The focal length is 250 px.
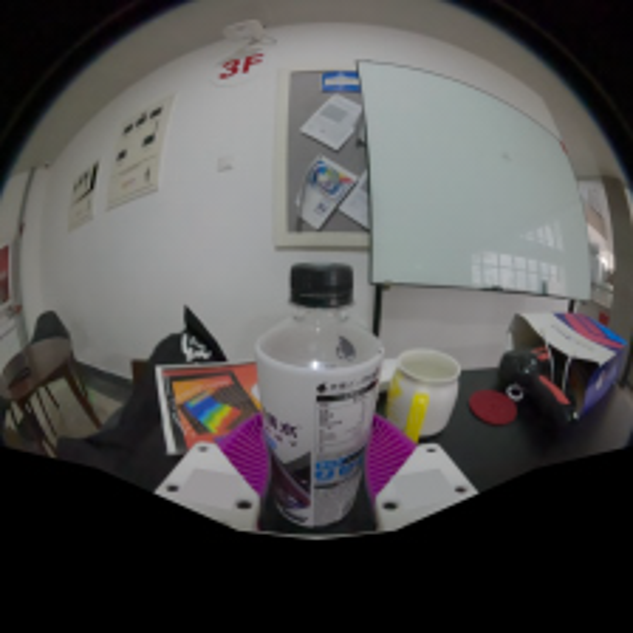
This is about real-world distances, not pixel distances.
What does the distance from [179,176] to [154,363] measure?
3.451ft

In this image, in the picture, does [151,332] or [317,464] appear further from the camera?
[151,332]

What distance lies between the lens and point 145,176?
101.5cm

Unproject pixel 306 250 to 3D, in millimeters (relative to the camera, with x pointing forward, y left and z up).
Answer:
(1080, 46, 293)

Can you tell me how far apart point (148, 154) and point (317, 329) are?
167.8cm

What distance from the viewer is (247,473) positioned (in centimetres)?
8.3

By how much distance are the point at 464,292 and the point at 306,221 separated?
2.682 feet

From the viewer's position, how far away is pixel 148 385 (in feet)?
1.47

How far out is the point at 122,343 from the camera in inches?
52.67

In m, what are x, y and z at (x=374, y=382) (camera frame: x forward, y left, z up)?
(0.099, -0.024, -0.028)

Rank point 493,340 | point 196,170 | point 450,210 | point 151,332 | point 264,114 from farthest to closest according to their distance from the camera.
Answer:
1. point 151,332
2. point 493,340
3. point 196,170
4. point 264,114
5. point 450,210

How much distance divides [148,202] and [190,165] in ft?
1.14

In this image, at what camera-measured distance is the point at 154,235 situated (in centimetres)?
111.8

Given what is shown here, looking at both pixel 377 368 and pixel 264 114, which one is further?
pixel 264 114

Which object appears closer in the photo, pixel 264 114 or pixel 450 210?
pixel 450 210

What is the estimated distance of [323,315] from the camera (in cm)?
10.2

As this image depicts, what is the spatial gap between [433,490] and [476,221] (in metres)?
0.77

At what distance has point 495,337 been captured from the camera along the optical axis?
108.0 cm

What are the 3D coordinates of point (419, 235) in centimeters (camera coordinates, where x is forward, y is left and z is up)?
(62.0, -28.5, 22.1)

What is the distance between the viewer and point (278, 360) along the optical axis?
0.298 feet

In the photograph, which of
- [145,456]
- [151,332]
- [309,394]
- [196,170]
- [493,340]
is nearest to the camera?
[309,394]

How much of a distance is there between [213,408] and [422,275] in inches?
23.60

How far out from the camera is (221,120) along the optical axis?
0.91m
